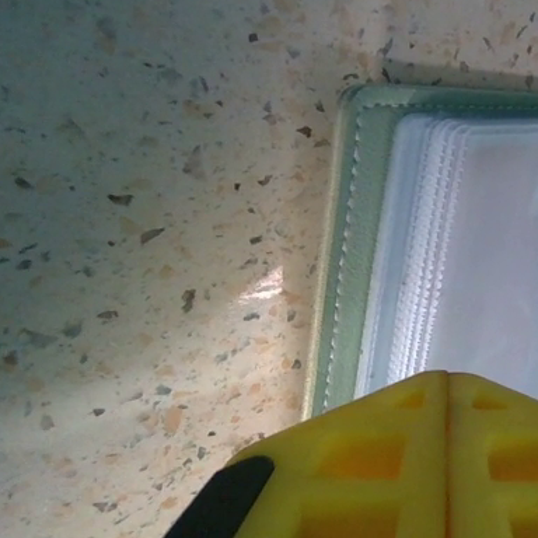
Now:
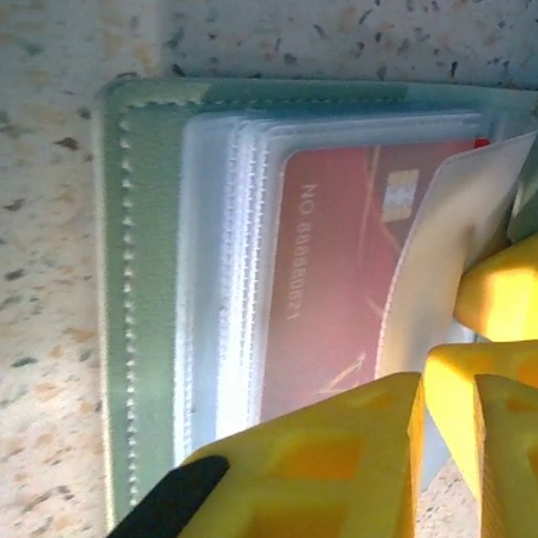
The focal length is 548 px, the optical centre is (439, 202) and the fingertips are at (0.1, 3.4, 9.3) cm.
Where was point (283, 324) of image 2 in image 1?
[450, 302]
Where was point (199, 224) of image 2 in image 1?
[396, 209]
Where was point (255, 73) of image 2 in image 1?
[438, 78]
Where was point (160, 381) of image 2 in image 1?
[351, 347]
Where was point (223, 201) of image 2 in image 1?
[415, 188]
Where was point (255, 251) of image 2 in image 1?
[435, 233]
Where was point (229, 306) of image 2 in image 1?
[408, 282]
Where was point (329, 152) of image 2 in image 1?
[499, 151]
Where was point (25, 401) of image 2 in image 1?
[247, 351]
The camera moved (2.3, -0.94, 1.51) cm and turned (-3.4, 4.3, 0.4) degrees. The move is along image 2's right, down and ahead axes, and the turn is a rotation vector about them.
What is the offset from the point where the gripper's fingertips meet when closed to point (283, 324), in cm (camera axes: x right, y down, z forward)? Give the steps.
In image 1: (450, 302)
Lens distortion: small
Corrected for the turn = (450, 302) rotated by (3.4, -4.3, -0.4) degrees = (409, 269)
Shift in x = 409 − 283 = 126 px
Pixels from centre = 409 − 439 = -30 px
Depth = (focal length × move right − pixels from centre × move ahead) ÷ shift = (548 × 2.3 − (-30) × 1.51) ÷ 126 = (1260.4 − (-45.3)) ÷ 126 = 1305.7 ÷ 126 = 10.4 cm
Right of the camera = (x − centre x) × depth ÷ focal length = (283 − 439) × 10.4 ÷ 548 = -3.0 cm
Down from the camera = (y − centre y) × depth ÷ focal length = (324 − 202) × 10.4 ÷ 548 = 2.3 cm
From the fingertips = (right, down, depth) − fingertips = (-3.0, 2.3, 10.4) − (0.1, 3.4, 9.3) = (-3.1, -1.1, 1.1) cm
Between the fingers? maybe
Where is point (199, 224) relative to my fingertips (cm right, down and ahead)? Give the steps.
In image 1: (396, 209)
Lens distortion: small
Corrected for the turn = (396, 209) rotated by (3.4, -4.3, -0.4) degrees = (354, 177)
Shift in x = 354 − 199 = 155 px
Pixels from centre = 354 − 439 = -85 px
Depth = (focal length × move right − pixels from centre × move ahead) ÷ shift = (548 × 2.3 − (-85) × 1.51) ÷ 155 = (1260.4 − (-128.35)) ÷ 155 = 1388.75 ÷ 155 = 9.0 cm
Right of the camera = (x − centre x) × depth ÷ focal length = (199 − 439) × 9.0 ÷ 548 = -3.9 cm
Down from the camera = (y − centre y) × depth ÷ focal length = (224 − 202) × 9.0 ÷ 548 = 0.4 cm
From the fingertips = (right, down, depth) − fingertips = (-3.9, 0.4, 9.0) − (0.1, 3.4, 9.3) = (-4.0, -3.0, -0.3) cm
Between the fingers? no
